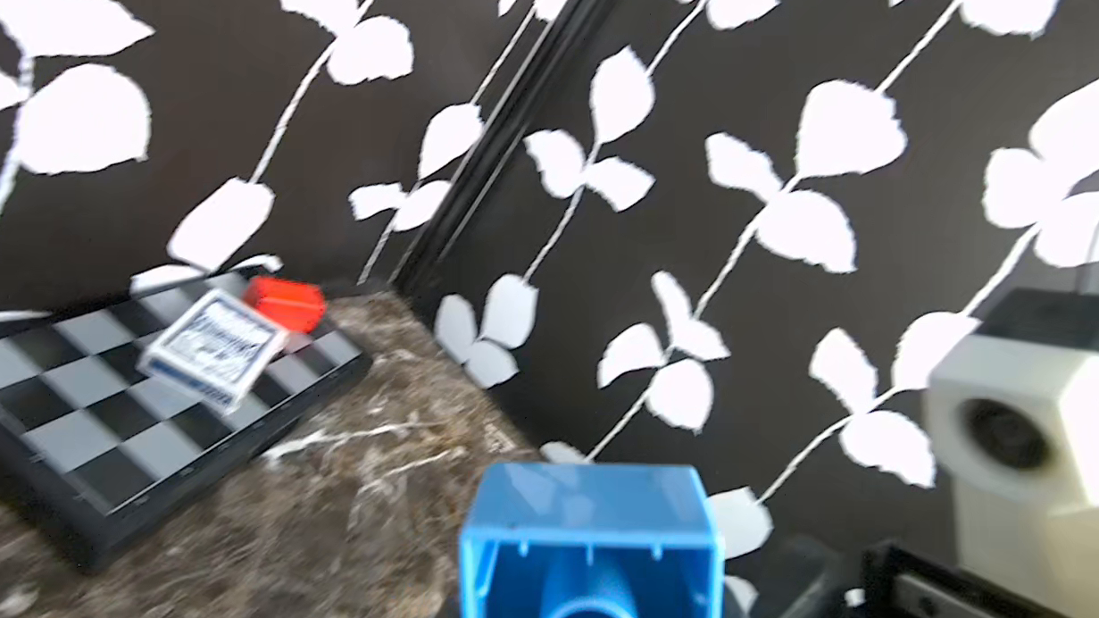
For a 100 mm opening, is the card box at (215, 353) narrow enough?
Yes
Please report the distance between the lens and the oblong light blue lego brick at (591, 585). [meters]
Looks like 0.072 m.
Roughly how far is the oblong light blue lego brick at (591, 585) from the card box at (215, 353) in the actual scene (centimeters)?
roughly 44.8 cm
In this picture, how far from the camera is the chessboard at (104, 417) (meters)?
About 0.367 m.
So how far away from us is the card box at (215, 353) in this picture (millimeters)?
Estimated at 434 mm.
